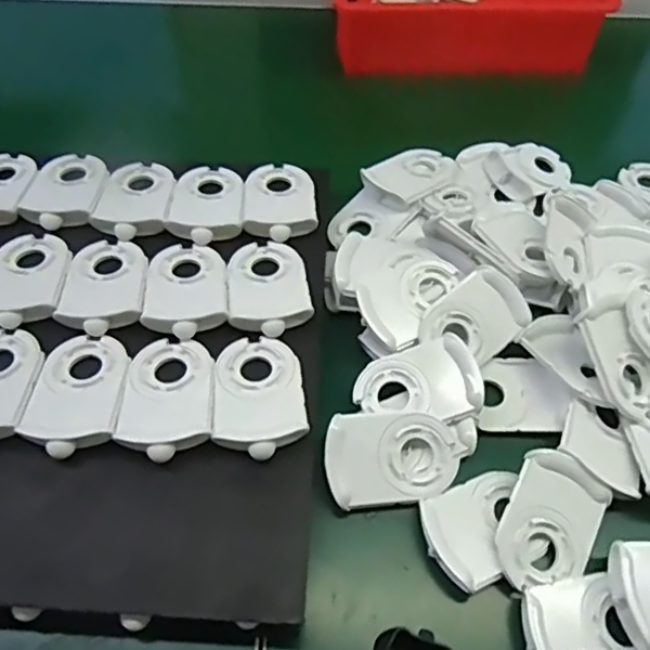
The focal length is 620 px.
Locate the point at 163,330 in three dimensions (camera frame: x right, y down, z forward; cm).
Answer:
(-11.1, 0.4, 42.5)

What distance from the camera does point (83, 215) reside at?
0.478 metres

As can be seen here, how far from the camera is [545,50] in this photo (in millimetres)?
668

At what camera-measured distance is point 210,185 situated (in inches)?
20.65

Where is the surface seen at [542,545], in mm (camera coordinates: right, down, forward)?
(131, 133, 378)

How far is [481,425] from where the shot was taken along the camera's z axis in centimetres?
42.6

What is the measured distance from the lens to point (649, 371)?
42.5 cm

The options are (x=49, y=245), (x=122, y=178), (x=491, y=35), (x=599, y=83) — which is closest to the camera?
(x=49, y=245)

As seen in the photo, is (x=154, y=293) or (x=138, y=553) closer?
(x=138, y=553)

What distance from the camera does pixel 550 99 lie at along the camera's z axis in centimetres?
148.9

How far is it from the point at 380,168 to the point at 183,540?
348 millimetres

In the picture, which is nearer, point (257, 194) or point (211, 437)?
point (211, 437)

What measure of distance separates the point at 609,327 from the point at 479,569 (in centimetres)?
18.2

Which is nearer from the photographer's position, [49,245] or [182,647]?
[182,647]

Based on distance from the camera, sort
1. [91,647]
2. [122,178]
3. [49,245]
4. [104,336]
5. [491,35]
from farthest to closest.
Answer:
[491,35], [122,178], [49,245], [104,336], [91,647]

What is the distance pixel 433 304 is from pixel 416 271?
0.102 feet

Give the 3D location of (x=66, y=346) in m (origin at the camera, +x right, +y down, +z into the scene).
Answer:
(-0.174, 0.014, 0.418)

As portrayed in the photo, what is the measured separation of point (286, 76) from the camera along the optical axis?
4.472ft

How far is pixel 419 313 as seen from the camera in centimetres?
45.0

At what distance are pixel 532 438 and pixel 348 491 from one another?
132mm

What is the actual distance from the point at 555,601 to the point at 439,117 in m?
1.346

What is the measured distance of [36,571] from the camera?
1.134ft

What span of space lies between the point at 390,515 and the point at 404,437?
4.9 cm
